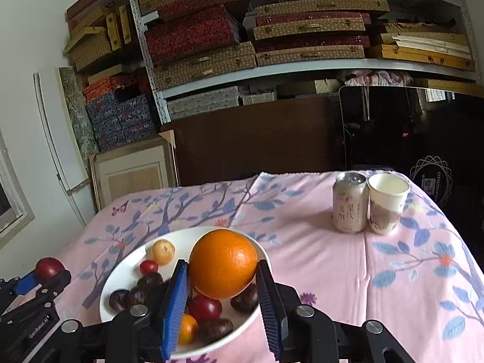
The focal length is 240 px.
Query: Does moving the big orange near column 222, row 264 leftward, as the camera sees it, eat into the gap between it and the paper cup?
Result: no
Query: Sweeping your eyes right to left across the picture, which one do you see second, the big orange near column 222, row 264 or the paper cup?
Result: the big orange
